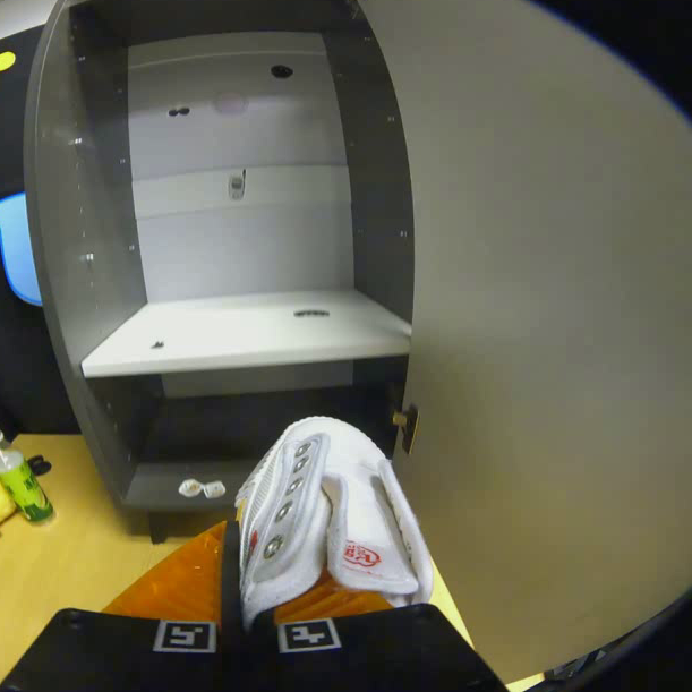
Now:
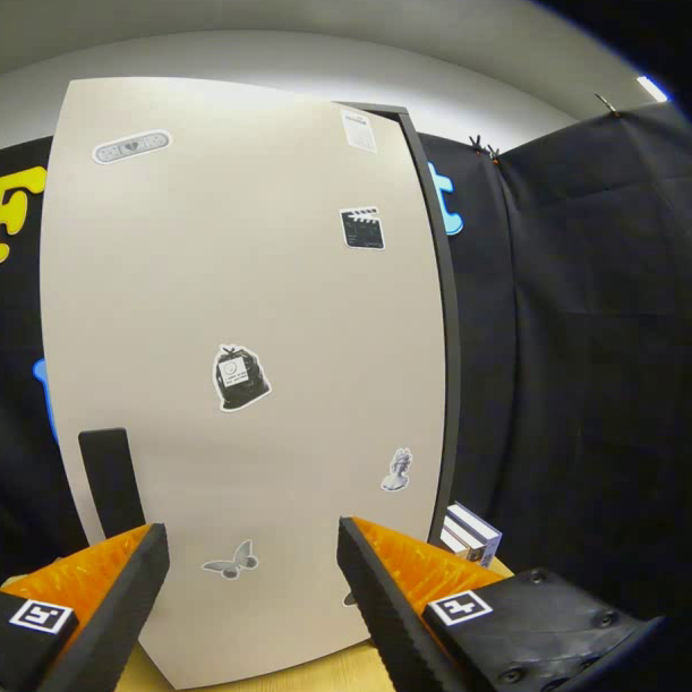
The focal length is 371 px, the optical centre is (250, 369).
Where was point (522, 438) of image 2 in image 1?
hidden
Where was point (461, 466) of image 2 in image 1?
hidden
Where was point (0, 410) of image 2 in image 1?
out of view
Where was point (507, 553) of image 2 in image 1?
hidden
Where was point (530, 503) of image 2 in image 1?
hidden
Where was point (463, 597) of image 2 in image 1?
on the gripper
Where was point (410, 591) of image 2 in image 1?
on the gripper
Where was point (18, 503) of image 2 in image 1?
out of view
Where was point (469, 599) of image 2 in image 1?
on the gripper
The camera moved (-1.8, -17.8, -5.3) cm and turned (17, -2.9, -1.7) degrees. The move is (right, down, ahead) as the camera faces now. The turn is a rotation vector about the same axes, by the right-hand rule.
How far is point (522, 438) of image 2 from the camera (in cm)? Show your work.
Same point in image 1: hidden, so can't triangulate
Depth: about 91.1 cm
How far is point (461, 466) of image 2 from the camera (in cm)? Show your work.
Same point in image 1: hidden, so can't triangulate
Depth: about 96.1 cm
